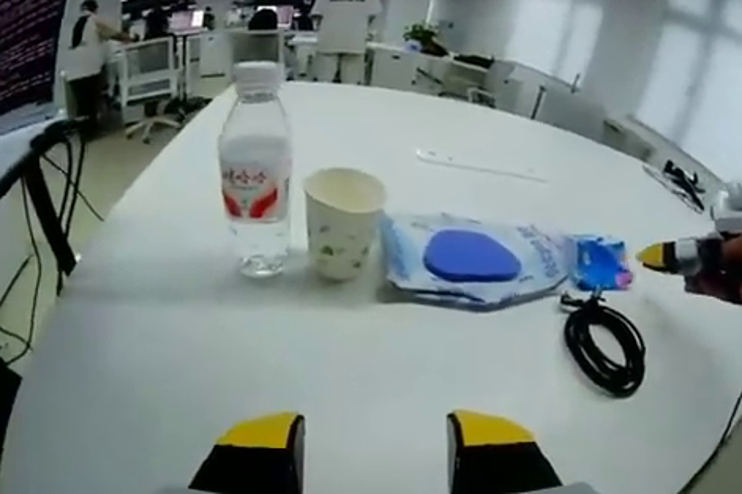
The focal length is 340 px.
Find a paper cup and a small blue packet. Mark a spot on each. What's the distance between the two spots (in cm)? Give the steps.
Paper cup: pixel (335, 224), depth ~ 25.0 cm
Small blue packet: pixel (457, 262), depth ~ 32.9 cm
Offset across the image ~ 11.5 cm
Depth offset = 32.9 - 25.0 = 7.9 cm
Total distance = sqrt(offset across the image**2 + depth offset**2) = sqrt(11.5**2 + 7.9**2) = 14.0 cm
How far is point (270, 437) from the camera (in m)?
0.088
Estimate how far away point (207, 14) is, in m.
2.230
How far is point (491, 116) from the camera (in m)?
0.952
